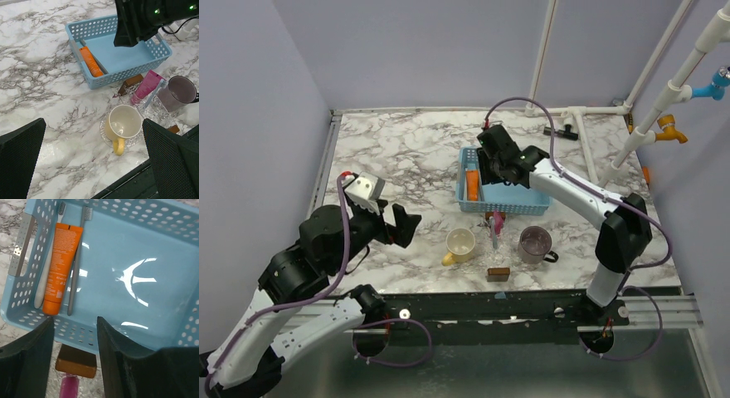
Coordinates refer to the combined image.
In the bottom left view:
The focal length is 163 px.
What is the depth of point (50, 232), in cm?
26.9
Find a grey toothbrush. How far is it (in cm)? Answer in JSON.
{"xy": [77, 261], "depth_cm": 27.2}
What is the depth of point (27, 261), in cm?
28.8
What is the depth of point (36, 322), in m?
0.245
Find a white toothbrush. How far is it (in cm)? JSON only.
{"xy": [47, 261], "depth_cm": 27.7}
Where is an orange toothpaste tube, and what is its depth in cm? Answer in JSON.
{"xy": [59, 270], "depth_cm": 26.0}
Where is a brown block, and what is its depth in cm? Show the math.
Position in the image: (76, 361)
Endpoints: (58, 356), (96, 369)
Size in the image = sqrt((96 - 58)**2 + (369 - 356)**2) = 40 px
Physical size ~ 5.7 cm
Distance = focal length * physical size / size in the image = 163 * 5.7 / 40 = 23.2 cm
